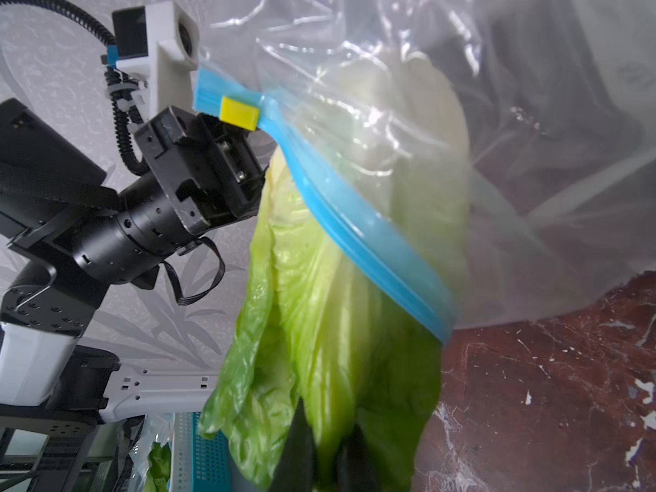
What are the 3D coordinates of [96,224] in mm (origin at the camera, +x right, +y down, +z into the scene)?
(-168, -15, 196)

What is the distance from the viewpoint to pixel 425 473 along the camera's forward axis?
1.114 ft

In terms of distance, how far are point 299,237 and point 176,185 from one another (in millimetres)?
118

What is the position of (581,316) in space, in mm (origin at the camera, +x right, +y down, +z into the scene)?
(254, 66, 282)

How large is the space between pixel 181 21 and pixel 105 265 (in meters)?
0.172

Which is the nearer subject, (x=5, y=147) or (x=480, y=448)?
(x=5, y=147)

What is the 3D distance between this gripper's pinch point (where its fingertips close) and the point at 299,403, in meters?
0.021

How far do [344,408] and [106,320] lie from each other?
801 mm

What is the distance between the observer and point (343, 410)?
0.070 m

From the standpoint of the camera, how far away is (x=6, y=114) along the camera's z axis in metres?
0.153

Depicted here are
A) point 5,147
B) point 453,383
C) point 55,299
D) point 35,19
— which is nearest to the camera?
point 5,147

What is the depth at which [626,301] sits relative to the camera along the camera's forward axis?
26.1cm

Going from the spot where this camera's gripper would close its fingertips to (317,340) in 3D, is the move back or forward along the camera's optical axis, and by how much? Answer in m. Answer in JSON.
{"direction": "back", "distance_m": 0.020}

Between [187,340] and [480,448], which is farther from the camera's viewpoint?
[187,340]

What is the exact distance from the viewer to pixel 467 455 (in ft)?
1.031

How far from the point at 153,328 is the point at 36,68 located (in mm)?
547

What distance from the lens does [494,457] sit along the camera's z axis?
0.295 m

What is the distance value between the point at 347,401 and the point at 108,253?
211 mm

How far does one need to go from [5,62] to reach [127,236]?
1.888 feet

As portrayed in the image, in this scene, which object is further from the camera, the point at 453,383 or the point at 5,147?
the point at 453,383

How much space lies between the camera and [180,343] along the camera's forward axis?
741 mm

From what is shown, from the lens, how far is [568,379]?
273 mm

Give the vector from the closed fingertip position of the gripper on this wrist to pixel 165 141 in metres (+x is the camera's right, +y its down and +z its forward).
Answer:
(-0.094, -0.108, 0.065)

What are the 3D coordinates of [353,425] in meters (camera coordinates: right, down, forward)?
(0.006, 0.043, 0.071)

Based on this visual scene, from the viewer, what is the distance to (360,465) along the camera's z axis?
6.4 centimetres

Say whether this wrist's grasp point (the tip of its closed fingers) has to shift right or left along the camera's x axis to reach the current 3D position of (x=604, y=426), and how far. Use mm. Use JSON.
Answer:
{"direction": "right", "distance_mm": 242}

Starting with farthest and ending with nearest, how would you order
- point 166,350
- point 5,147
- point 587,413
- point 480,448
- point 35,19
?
point 166,350
point 35,19
point 480,448
point 587,413
point 5,147
